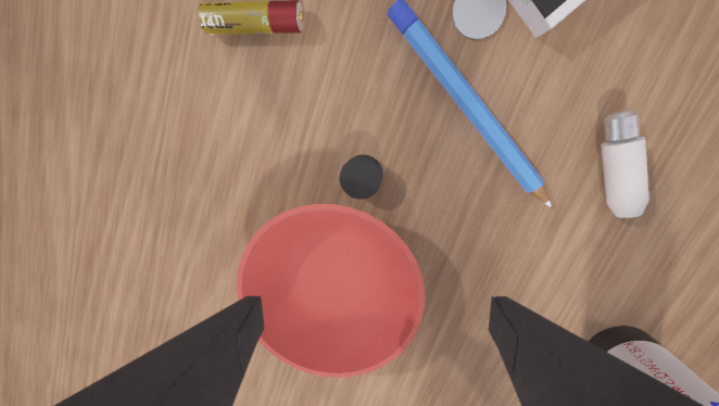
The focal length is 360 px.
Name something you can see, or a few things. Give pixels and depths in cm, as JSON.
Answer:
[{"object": "bowl", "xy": [332, 290], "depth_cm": 21.7}, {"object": "plug", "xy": [625, 165], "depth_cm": 17.2}, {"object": "coin", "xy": [479, 10], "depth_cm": 17.8}, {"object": "cap", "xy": [361, 177], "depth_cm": 18.8}, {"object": "battery", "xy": [251, 17], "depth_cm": 17.8}, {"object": "pencil", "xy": [467, 99], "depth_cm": 18.0}]

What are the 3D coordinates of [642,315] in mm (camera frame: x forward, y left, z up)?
(204, -164, -66)

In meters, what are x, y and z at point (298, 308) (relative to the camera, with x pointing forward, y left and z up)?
(0.219, 0.038, -0.067)

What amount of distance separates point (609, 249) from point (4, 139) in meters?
0.367

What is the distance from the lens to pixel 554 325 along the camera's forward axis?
3.93 inches

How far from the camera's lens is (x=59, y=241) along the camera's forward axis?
23.5 cm

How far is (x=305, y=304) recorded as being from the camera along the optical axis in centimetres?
22.1

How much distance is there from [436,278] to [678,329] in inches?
5.57

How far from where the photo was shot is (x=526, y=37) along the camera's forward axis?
0.590 feet

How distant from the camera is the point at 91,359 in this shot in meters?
0.255

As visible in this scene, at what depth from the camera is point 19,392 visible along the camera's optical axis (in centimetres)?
27.0

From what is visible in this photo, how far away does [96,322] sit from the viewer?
24.7 cm

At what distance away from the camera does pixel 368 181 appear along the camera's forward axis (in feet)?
0.617
